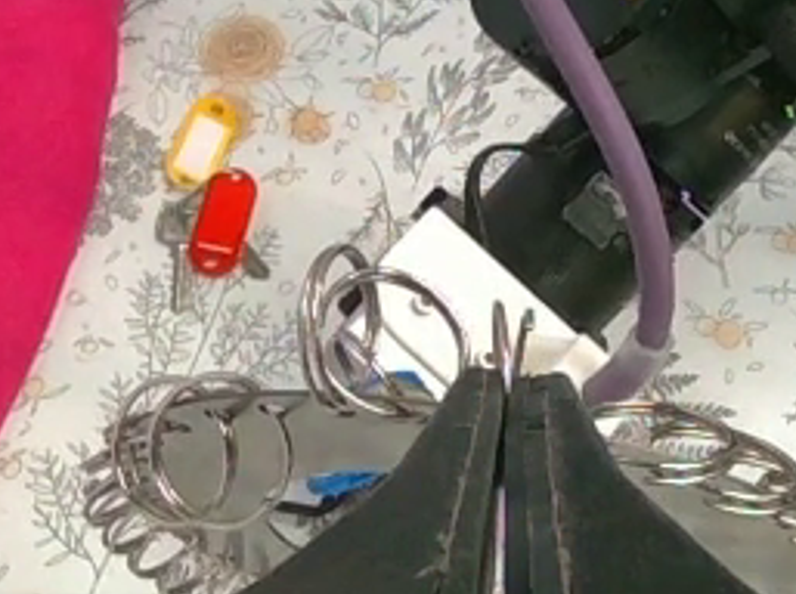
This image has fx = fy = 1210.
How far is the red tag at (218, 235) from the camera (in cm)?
52.2
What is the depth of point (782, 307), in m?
0.520
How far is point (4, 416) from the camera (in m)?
0.465
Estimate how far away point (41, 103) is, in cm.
52.0
